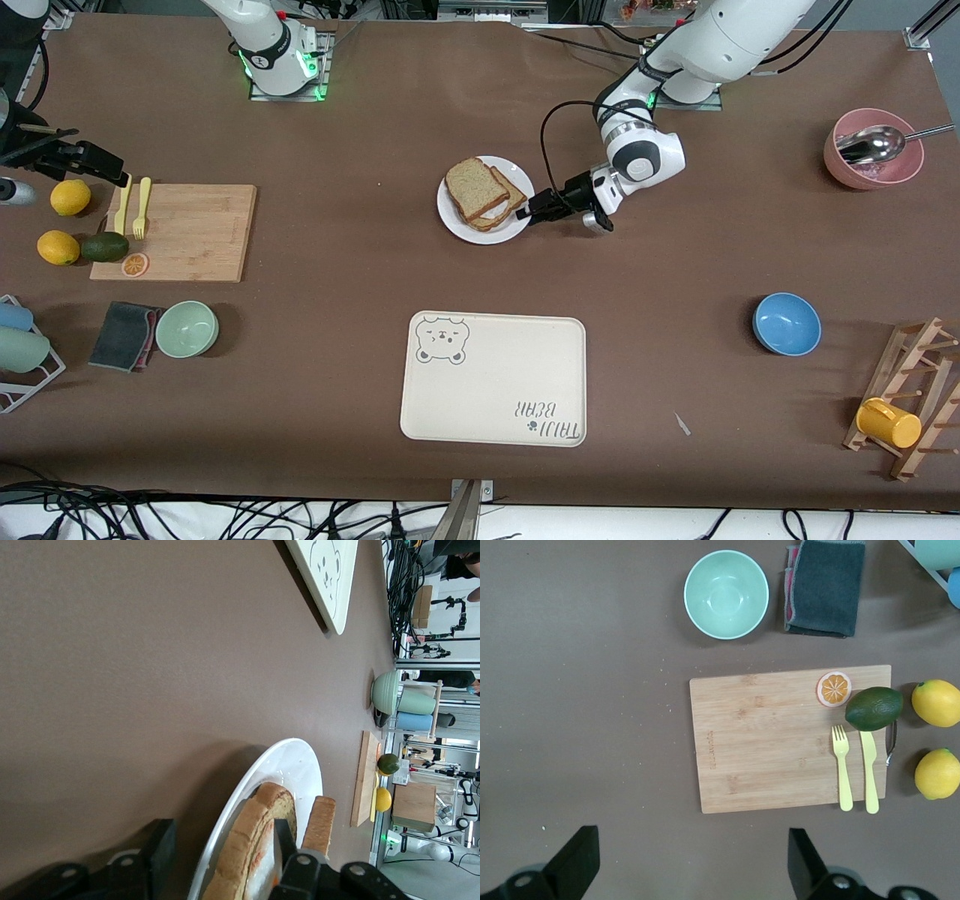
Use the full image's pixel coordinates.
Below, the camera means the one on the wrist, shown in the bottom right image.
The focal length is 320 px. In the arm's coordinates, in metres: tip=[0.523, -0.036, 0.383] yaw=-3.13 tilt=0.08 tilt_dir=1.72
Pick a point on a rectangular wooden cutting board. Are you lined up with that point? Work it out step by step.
Rectangular wooden cutting board: at (783, 737)
Going straight down, the gripper lands at: (706, 710)
Offset right in the picture ≈ 0.128 m
Offset up in the picture ≈ -0.047 m
Picture right, in the arm's axes = (cos(yaw), sin(yaw)) = (cos(-3.13), sin(-3.13)) = (-1.000, -0.012)
Picture up, in the arm's axes = (-sin(yaw), cos(yaw)) = (0.012, -1.000)
Move = offset right × picture right + offset up × picture up = 0.128 × (-1.000, -0.012) + (-0.047) × (0.012, -1.000) = (-0.129, 0.045) m
New position = tip + move = (0.523, -0.036) + (-0.129, 0.045) = (0.394, 0.009) m
Length of the move = √((-0.129)² + 0.045²) = 0.137 m
Lined up (within 0.02 m)? 0.137 ≥ 0.02, so no
